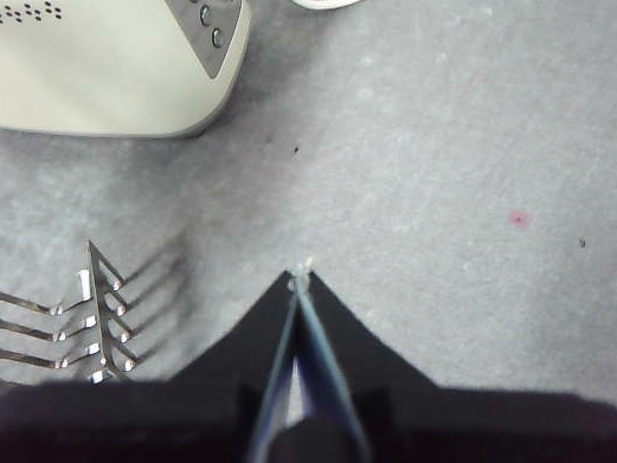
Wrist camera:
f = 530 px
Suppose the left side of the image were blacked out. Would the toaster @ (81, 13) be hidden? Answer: yes
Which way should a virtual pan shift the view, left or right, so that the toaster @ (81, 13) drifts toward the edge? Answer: right
